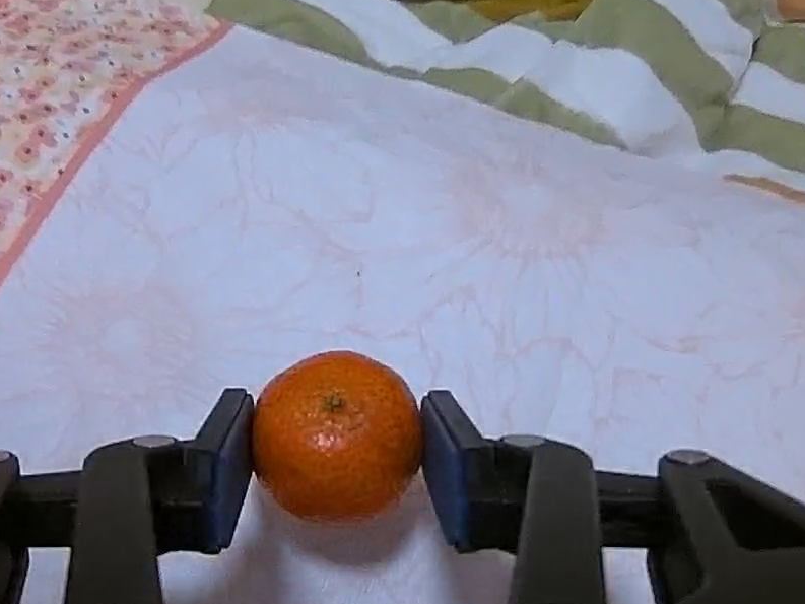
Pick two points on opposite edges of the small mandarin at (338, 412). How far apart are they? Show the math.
Physical span ≈ 3.2 cm
Endpoints: (338, 351), (338, 522)
Apparent span = 522 - 351 = 171 px
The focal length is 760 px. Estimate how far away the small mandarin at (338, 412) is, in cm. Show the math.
Depth = focal length * physical span / apparent span = 760 * 3.2 / 171 = 14.2 cm
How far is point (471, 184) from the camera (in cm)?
24.4
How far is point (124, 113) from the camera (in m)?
0.27
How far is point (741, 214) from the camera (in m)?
0.24
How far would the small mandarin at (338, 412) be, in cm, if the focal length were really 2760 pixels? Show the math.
Depth = focal length * physical span / apparent span = 2760 * 3.2 / 171 = 51.6 cm
